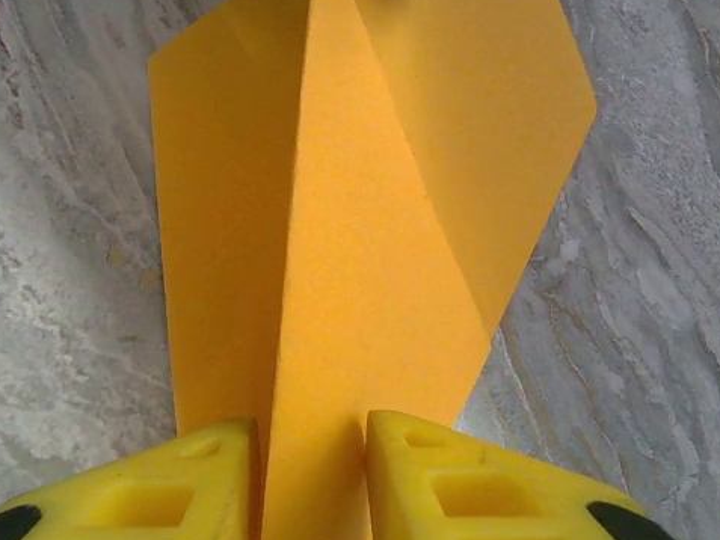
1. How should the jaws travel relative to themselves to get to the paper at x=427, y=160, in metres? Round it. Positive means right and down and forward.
(0.02, -0.04, 0.03)
